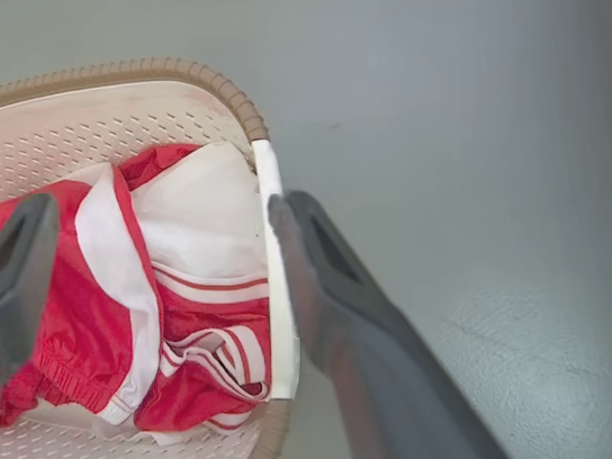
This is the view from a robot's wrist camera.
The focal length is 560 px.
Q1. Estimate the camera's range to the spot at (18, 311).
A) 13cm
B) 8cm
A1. B

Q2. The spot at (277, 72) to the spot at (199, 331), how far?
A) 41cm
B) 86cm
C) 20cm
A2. C

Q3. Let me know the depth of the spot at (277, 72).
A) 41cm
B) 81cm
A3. A

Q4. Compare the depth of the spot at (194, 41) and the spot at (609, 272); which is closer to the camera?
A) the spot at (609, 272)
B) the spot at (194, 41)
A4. A

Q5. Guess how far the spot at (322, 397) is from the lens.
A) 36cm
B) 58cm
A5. A

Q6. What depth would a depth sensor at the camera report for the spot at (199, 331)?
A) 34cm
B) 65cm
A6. A

